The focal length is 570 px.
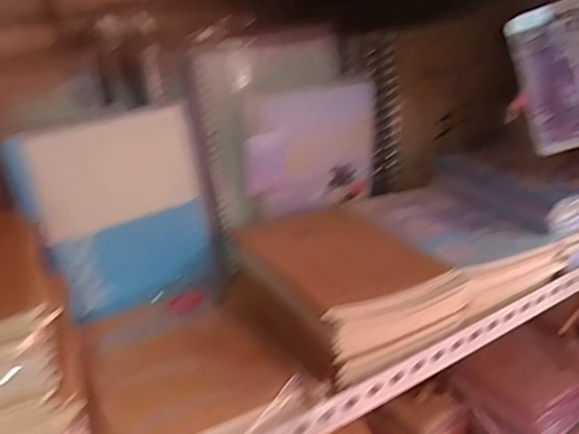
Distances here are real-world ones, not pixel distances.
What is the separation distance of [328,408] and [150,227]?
266 mm

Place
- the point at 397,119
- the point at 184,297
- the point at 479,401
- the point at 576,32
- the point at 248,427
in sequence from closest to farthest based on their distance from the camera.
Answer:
the point at 248,427, the point at 576,32, the point at 184,297, the point at 397,119, the point at 479,401

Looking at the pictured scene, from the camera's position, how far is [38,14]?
702 millimetres

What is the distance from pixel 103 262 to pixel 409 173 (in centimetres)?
39.6

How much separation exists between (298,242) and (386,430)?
42.5 centimetres

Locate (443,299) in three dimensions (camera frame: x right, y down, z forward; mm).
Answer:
(141, 76, 525)

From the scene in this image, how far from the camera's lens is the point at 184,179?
1.984 ft

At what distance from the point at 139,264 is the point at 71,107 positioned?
0.603 feet

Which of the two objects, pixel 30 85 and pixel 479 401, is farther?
pixel 479 401

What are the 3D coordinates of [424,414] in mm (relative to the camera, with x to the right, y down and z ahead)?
(194, 283, 824)

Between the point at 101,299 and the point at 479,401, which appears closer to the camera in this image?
the point at 101,299

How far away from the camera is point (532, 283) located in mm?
591

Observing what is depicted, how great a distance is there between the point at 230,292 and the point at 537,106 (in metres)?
0.36

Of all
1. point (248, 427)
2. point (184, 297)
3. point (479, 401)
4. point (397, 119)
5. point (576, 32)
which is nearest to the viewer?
point (248, 427)

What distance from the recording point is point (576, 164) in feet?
2.21

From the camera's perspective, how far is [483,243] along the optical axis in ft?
2.03

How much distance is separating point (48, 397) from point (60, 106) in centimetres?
35.3

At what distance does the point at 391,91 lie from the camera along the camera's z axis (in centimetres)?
72.2

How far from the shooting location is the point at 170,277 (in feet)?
2.04

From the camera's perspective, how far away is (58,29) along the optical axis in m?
0.66

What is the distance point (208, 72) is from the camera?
61.5 centimetres

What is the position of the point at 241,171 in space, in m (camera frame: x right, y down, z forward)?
(-0.054, -0.051, 0.648)

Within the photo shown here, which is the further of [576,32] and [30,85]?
[30,85]
